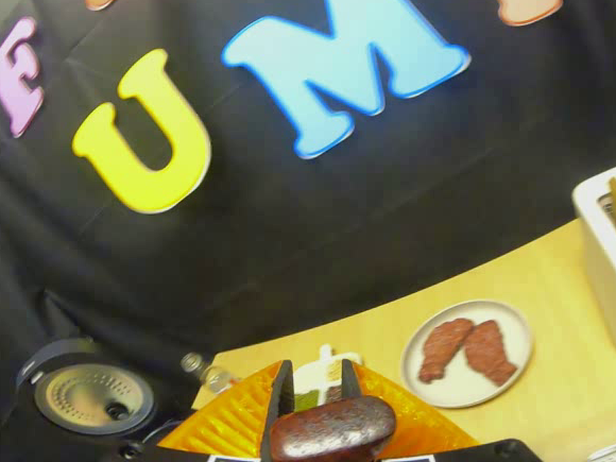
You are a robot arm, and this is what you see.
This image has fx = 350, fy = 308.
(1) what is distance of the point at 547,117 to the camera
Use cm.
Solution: About 50.8 centimetres
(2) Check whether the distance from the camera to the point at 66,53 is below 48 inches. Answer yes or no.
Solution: Yes
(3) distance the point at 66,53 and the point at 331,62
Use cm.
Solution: About 64.2 centimetres
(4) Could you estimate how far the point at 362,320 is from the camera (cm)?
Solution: About 67.7 centimetres
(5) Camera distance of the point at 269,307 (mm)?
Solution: About 772 millimetres
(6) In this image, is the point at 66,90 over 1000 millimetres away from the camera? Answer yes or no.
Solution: No
